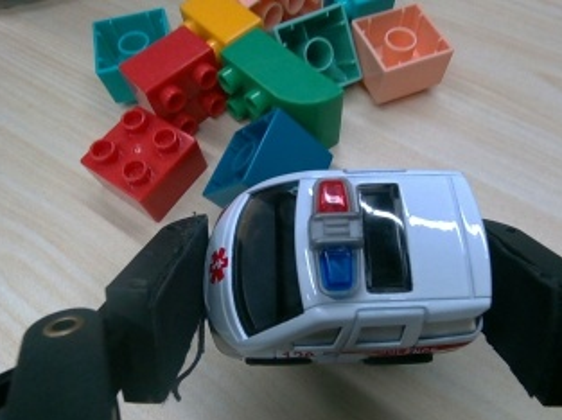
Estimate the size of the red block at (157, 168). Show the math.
Physical size ≈ 3.5 cm
Opposite edges: (112, 129), (184, 191)
Size in the image = sqrt((184 - 112)^2 + (191 - 129)^2) = 95 px
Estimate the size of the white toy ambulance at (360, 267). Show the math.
Physical size ≈ 5.6 cm
Opposite edges: (207, 267), (489, 267)
Size in the image = 489 - 207 = 282 px
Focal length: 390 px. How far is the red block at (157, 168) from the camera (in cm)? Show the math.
Depth = focal length * physical size / size in the image = 390 * 3.5 / 95 = 14.4 cm
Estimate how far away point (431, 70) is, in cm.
16.3
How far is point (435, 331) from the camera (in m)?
0.08
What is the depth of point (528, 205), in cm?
15.4
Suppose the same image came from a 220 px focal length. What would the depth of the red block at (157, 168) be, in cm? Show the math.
Depth = focal length * physical size / size in the image = 220 * 3.5 / 95 = 8.1 cm
